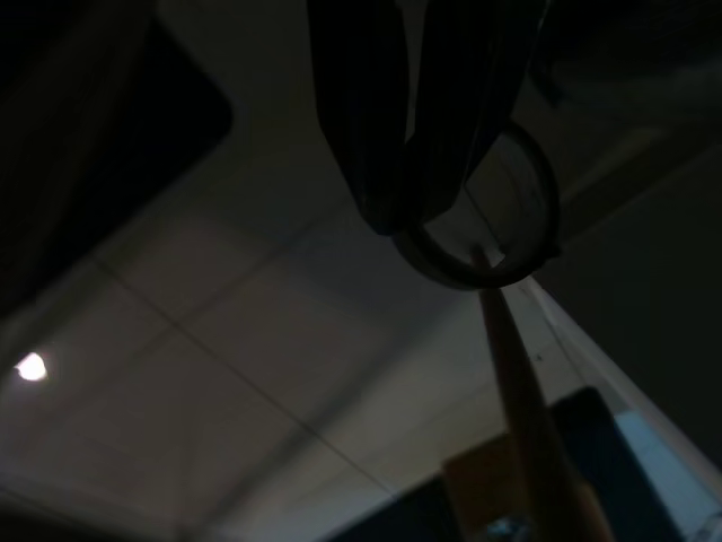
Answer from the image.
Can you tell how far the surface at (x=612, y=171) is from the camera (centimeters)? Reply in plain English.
The surface at (x=612, y=171) appears at a camera distance of 85.8 cm.
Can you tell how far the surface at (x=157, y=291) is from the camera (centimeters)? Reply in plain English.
The surface at (x=157, y=291) appears at a camera distance of 86.2 cm.
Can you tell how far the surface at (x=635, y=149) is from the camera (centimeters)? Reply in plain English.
The surface at (x=635, y=149) appears at a camera distance of 84.6 cm.
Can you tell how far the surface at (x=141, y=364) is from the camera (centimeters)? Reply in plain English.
The surface at (x=141, y=364) appears at a camera distance of 94.0 cm.
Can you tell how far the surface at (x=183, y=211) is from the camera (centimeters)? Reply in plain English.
The surface at (x=183, y=211) appears at a camera distance of 79.9 cm.
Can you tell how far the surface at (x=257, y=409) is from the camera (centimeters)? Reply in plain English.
The surface at (x=257, y=409) appears at a camera distance of 104.5 cm.
